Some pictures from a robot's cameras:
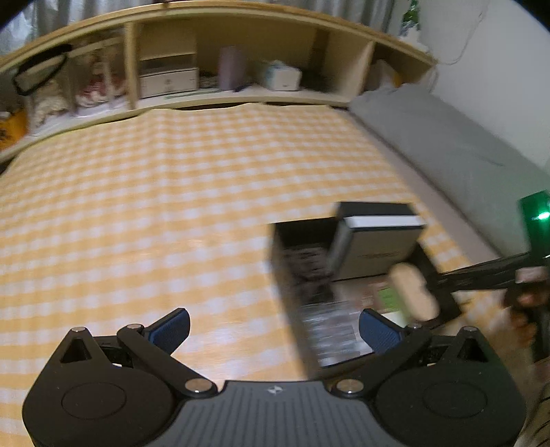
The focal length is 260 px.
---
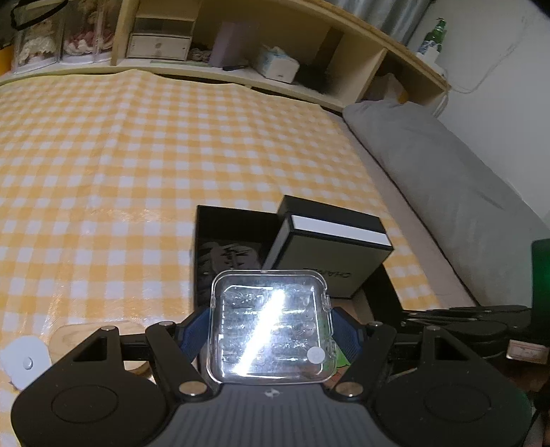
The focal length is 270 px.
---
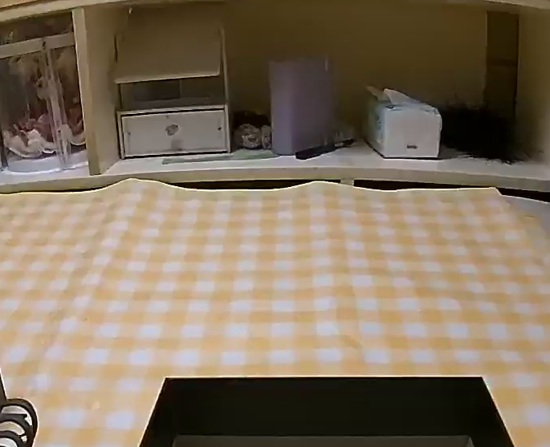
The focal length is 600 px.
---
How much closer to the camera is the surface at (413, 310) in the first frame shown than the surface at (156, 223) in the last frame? 434mm
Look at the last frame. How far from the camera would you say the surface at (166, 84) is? approx. 917mm
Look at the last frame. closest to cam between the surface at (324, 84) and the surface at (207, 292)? the surface at (207, 292)
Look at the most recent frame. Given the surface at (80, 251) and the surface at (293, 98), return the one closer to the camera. the surface at (80, 251)
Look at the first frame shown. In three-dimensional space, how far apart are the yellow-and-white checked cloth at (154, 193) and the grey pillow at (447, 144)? approx. 658mm
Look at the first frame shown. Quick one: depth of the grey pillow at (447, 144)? approx. 493mm
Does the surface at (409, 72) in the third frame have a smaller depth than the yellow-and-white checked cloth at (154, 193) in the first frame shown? no
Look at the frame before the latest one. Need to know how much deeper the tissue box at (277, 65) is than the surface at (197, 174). approx. 299mm
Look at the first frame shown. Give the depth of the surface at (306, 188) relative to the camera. approx. 437mm
